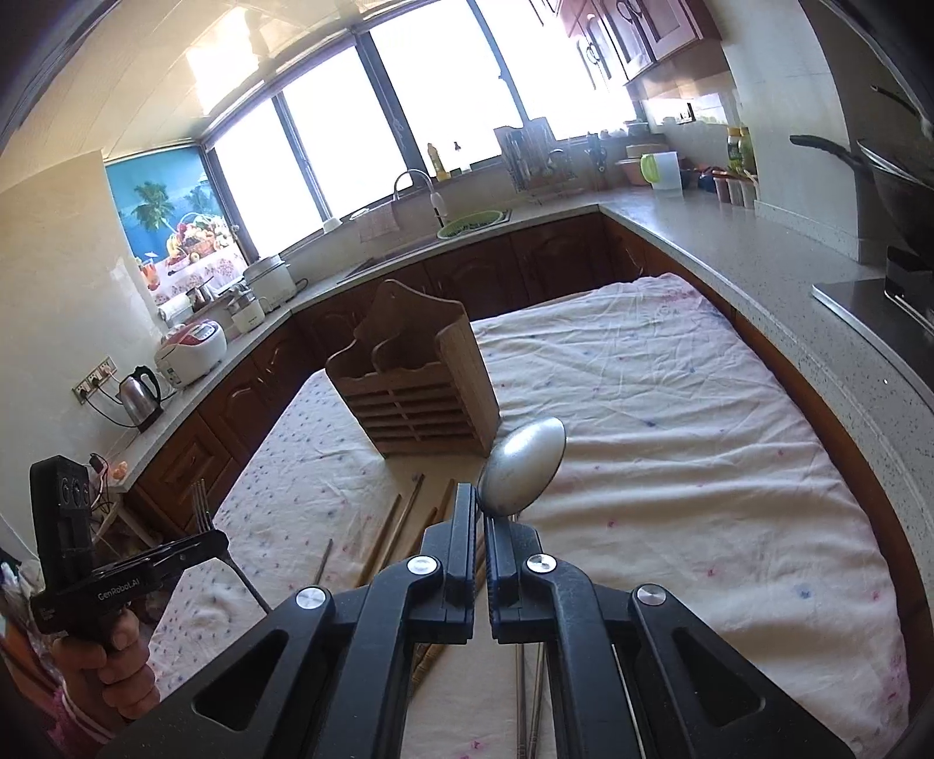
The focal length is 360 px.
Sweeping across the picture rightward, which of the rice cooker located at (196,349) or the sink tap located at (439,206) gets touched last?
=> the sink tap
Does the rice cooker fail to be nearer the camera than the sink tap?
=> no
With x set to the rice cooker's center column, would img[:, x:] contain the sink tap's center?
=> yes
